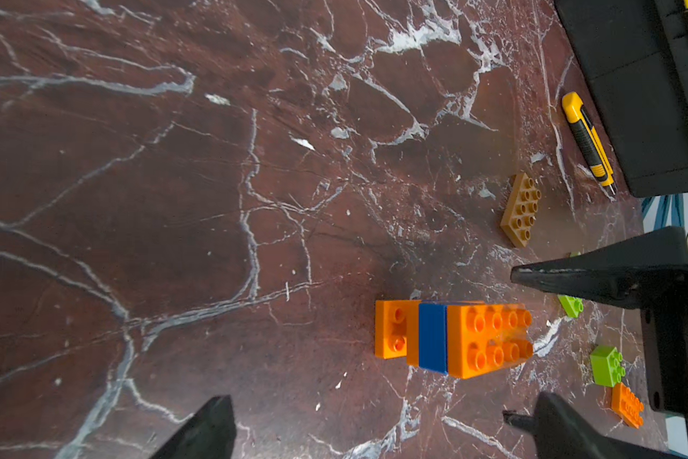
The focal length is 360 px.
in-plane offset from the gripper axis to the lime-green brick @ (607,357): 252 mm right, then 235 mm down
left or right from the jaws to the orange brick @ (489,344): right
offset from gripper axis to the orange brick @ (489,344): 56 mm right, then 56 mm down
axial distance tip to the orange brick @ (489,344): 74 mm
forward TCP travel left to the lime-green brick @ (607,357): 224 mm
